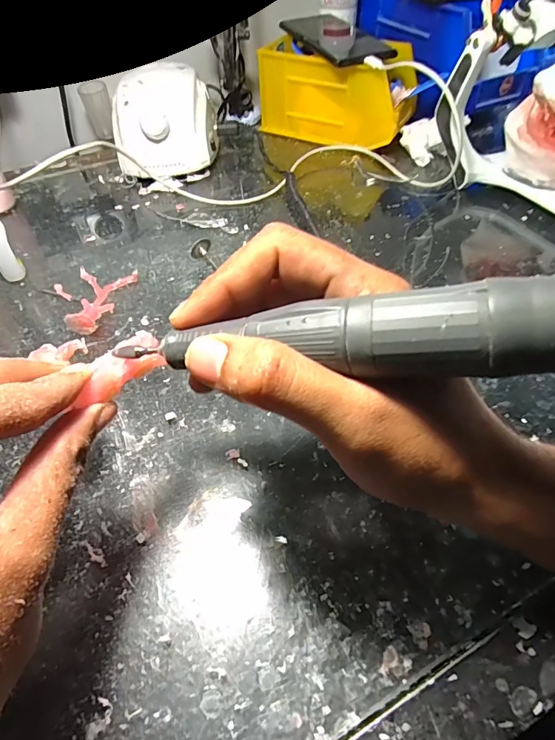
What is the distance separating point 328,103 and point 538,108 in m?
0.217

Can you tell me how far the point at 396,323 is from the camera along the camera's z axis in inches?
4.97

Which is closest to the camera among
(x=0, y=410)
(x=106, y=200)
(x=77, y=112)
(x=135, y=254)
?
(x=0, y=410)

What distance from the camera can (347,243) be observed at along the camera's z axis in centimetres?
39.8

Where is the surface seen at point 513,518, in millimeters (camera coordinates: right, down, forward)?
(85, 53, 155)

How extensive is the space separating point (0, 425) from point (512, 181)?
1.588 feet

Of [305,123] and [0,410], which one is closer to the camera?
[0,410]

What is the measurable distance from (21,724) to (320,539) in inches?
5.86

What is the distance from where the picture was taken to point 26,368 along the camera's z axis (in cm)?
15.8

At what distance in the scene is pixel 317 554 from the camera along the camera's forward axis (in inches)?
8.80

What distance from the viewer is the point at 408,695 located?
0.614 feet

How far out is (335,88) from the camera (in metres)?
0.475

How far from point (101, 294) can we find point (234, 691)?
0.284 m

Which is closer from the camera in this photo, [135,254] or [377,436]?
[377,436]

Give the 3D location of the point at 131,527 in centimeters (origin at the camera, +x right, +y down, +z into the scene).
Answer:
(-7.8, 8.4, 23.2)

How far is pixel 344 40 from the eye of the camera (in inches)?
22.41

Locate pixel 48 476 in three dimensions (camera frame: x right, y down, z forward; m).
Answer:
(-0.078, 0.036, 0.147)

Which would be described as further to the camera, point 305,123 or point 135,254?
point 305,123

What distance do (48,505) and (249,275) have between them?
10.3 cm

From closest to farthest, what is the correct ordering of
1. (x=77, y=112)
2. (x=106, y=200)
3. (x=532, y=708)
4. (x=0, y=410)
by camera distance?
1. (x=0, y=410)
2. (x=532, y=708)
3. (x=106, y=200)
4. (x=77, y=112)

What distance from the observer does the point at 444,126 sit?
1.377 feet

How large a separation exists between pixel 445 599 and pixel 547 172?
1.260ft

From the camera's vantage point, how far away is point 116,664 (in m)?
0.193
